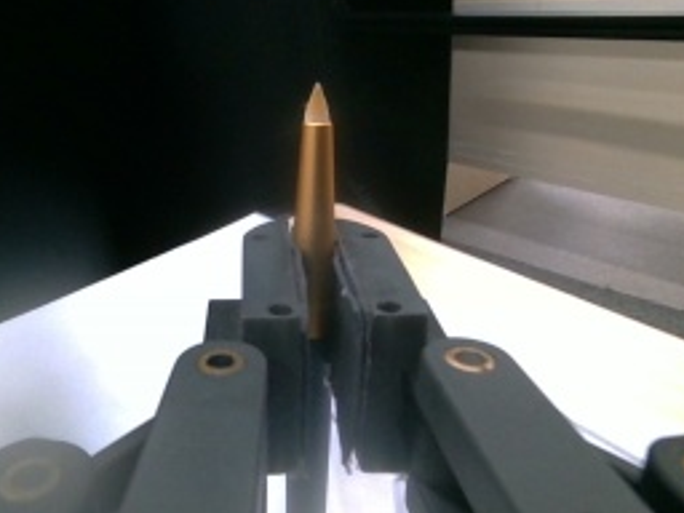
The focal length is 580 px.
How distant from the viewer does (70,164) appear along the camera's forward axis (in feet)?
3.91

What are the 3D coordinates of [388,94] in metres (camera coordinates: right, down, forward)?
(0.103, -0.374, 1.355)

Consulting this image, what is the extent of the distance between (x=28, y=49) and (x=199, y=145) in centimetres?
44.2

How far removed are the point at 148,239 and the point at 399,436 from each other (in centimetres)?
137.9

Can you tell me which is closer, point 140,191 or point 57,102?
point 57,102

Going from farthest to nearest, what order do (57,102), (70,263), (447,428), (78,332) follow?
(70,263), (57,102), (78,332), (447,428)

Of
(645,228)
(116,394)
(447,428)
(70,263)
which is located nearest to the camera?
(447,428)

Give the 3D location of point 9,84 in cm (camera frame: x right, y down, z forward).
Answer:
(-66.3, -34.4, 106.3)

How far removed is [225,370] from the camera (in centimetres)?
6.7

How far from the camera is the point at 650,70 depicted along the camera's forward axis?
1.31m

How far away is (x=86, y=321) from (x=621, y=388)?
0.40 meters

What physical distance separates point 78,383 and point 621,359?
376 mm

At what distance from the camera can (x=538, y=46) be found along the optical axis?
146.4cm

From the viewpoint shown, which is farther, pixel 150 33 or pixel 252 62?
pixel 252 62

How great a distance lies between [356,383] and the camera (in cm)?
8.1

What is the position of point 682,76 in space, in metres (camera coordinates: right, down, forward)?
(0.686, -0.370, 1.276)

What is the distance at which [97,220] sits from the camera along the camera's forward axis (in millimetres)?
1272

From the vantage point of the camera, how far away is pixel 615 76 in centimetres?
136.6

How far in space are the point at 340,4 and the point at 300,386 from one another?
1425mm

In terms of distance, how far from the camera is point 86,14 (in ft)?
3.68

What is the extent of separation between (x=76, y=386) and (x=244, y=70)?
3.752 feet

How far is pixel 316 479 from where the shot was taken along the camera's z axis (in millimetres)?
100

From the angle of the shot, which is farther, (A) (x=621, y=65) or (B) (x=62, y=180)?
(A) (x=621, y=65)
